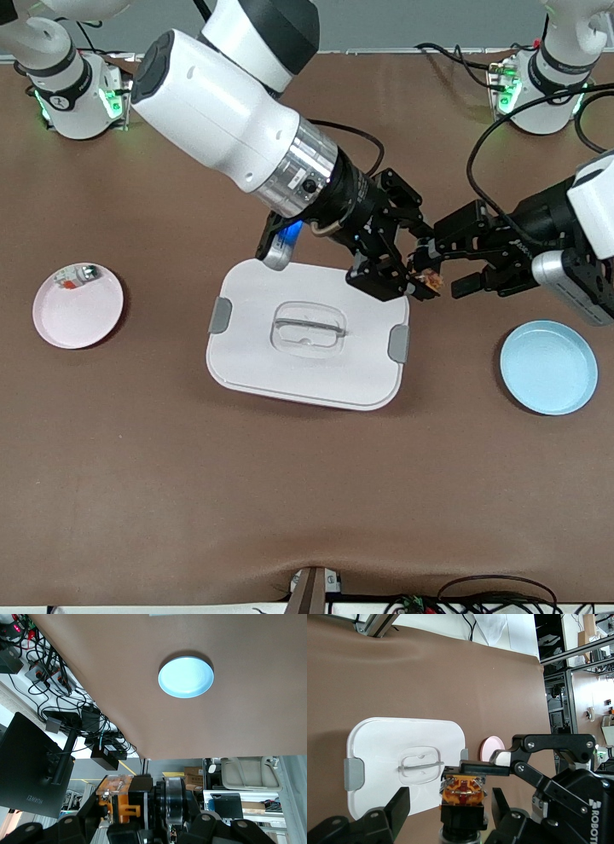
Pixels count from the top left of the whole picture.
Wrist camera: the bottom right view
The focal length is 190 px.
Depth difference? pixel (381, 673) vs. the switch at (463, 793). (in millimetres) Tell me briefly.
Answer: About 416mm further away.
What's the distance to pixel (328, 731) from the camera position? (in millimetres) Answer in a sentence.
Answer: That's 477mm.
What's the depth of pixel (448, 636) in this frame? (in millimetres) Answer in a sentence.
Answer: I'd say 774mm.
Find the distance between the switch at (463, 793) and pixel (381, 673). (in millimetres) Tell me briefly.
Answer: About 540mm apart.
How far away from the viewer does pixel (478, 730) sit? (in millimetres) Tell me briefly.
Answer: Roughly 861mm from the viewpoint.
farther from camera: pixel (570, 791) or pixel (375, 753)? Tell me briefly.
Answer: pixel (375, 753)
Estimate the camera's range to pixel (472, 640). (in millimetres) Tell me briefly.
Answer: Close to 872mm.
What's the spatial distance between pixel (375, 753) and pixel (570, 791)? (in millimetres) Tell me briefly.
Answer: 375mm
